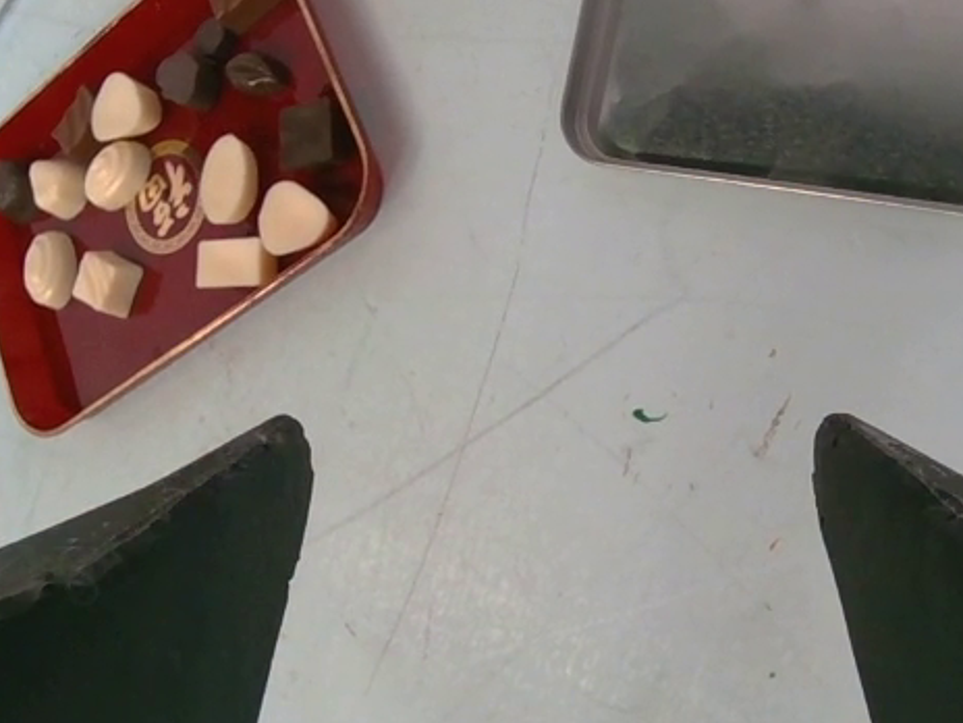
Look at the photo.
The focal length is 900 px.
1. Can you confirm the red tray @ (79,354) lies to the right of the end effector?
Nope.
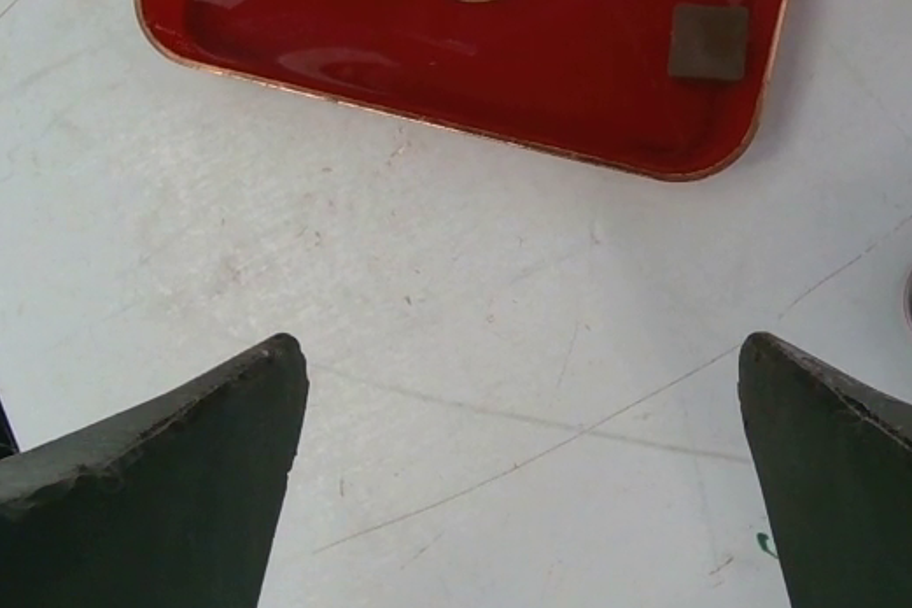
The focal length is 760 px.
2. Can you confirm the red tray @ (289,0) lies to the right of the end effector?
Nope.
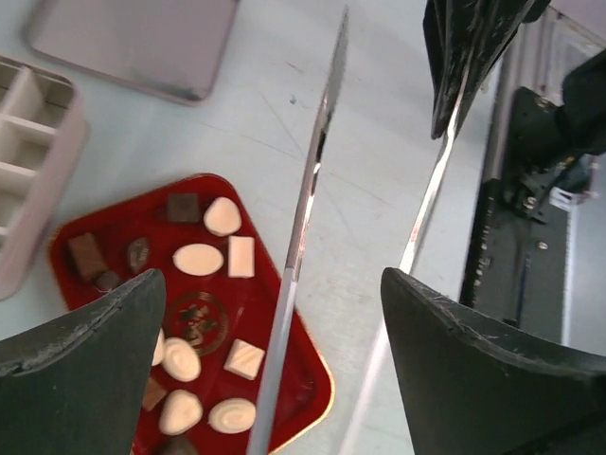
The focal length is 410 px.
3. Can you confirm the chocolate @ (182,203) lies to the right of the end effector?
Nope.
